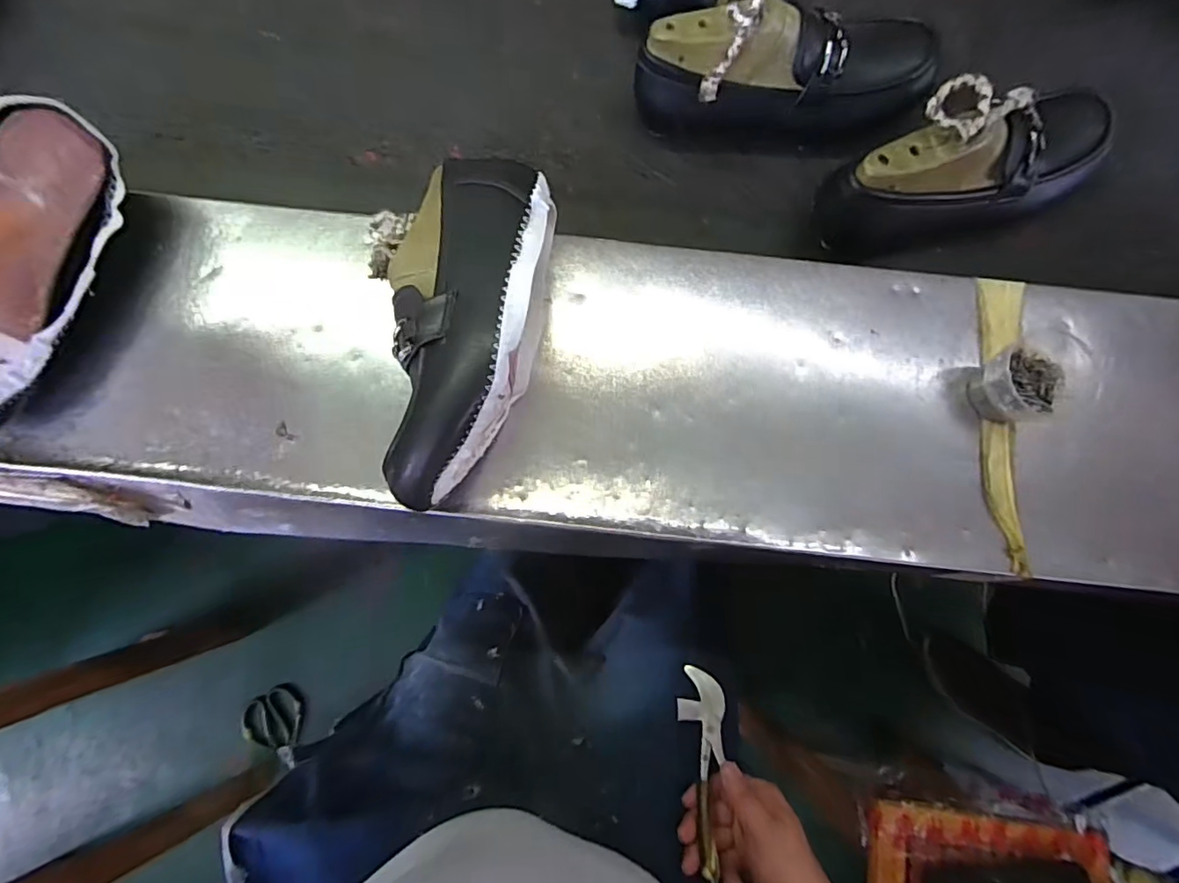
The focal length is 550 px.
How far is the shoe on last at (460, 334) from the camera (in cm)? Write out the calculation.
Edges: (468, 159), (432, 509)
True span: about 24.0 cm
Span in the image = sqrt((468 - 432)^2 + (509 - 159)^2) = 352 px
Depth = focal length * true span / span in the image = 550 * 24.0 / 352 = 37.5 cm
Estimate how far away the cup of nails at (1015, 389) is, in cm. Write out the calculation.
Edges: (966, 386), (1063, 386)
True span: about 7.0 cm
Span in the image = 1063 - 966 = 97 px
Depth = focal length * true span / span in the image = 550 * 7.0 / 97 = 39.7 cm
